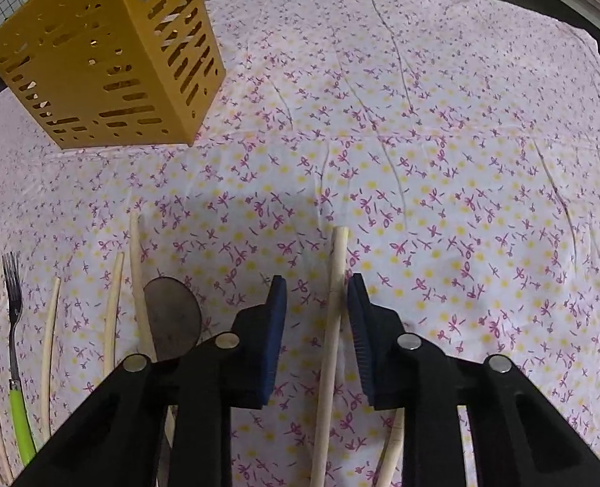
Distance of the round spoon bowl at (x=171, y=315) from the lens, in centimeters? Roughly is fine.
approx. 14 cm
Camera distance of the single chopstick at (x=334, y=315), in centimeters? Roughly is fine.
approx. 13 cm
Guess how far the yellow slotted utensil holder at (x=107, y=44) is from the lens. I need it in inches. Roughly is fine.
approx. 4 in
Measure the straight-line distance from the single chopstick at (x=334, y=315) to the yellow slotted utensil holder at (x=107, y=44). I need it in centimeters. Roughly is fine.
approx. 17 cm
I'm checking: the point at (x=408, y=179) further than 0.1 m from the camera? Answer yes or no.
yes
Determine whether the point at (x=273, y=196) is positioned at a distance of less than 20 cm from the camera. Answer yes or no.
yes
